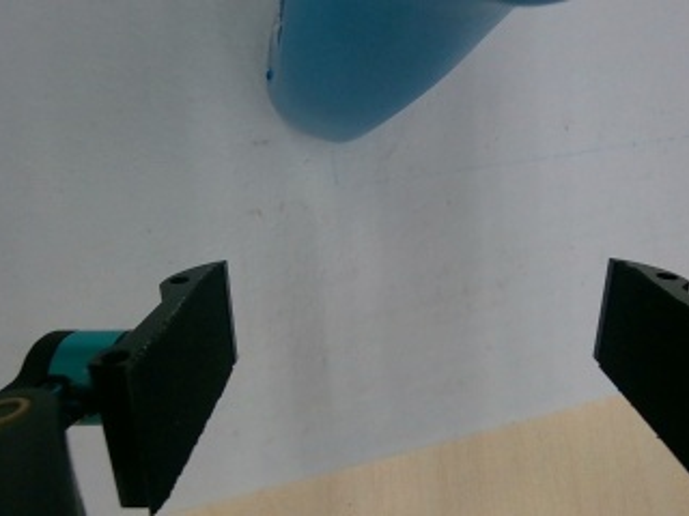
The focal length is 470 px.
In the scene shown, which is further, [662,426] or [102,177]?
[102,177]

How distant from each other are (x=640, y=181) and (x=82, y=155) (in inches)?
9.52

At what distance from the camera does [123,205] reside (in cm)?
17.6

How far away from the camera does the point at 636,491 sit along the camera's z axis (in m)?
0.24

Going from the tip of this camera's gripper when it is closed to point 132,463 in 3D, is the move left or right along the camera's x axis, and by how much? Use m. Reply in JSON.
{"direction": "left", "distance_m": 0.044}

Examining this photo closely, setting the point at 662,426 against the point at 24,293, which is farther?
the point at 24,293

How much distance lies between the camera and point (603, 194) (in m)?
0.21

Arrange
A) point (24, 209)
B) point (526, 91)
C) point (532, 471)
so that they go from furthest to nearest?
point (532, 471)
point (526, 91)
point (24, 209)

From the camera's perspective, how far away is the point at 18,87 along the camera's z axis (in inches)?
6.53

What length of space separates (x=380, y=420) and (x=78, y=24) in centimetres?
19.2

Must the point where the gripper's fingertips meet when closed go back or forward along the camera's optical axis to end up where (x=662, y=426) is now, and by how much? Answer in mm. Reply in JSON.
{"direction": "back", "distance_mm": 31}

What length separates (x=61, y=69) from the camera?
16.8 cm

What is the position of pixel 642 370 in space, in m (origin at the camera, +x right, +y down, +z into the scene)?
(0.056, 0.021, 0.086)

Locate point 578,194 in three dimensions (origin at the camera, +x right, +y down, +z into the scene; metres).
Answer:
(0.109, -0.030, 0.213)

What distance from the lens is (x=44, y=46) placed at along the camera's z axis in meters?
0.17

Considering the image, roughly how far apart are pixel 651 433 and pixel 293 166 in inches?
8.92

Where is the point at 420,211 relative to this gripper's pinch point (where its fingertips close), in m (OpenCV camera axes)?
(0.019, -0.026, 0.087)

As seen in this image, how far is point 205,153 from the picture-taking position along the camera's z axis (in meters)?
0.18

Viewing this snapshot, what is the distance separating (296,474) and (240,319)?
72 mm

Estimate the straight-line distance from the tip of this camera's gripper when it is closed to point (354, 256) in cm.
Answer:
8.4

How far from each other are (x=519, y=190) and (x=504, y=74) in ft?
0.17

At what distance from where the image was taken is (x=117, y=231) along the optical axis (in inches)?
6.96

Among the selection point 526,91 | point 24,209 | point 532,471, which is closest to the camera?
point 24,209

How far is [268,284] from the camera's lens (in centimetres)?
18.9

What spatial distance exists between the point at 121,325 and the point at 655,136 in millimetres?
252

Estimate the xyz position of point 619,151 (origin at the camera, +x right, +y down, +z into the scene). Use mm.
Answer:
(130, -50, 214)
